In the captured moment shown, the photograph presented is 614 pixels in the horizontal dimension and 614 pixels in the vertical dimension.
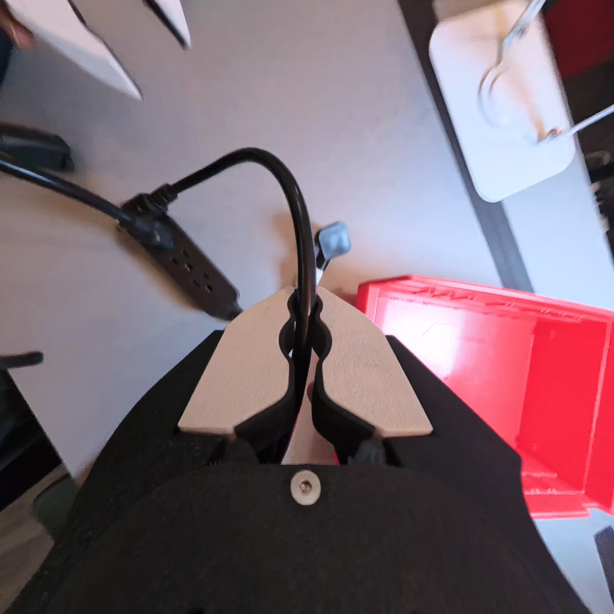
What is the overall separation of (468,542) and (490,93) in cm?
47.3

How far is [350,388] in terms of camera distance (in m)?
0.07

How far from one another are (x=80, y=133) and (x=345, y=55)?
0.994ft

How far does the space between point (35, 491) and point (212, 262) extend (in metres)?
1.10

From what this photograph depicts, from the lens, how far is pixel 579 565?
405 mm

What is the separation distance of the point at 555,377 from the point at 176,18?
514 millimetres

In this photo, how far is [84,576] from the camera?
1.56 inches

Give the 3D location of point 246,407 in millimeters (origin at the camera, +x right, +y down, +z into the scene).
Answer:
(-16, 27, 69)

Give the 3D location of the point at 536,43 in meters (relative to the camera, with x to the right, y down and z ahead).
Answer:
(0.305, -0.350, 0.342)

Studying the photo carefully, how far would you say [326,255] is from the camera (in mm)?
275

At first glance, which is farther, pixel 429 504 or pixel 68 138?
pixel 68 138

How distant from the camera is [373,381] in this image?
0.251ft

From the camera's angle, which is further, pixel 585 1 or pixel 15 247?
pixel 585 1

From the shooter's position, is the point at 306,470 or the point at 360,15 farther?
the point at 360,15

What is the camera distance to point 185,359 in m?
0.08

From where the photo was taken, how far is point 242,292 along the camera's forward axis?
0.30 meters

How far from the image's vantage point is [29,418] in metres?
0.29

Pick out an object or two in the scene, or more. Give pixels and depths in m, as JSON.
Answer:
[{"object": "strip", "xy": [196, 275], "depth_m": 0.264}]
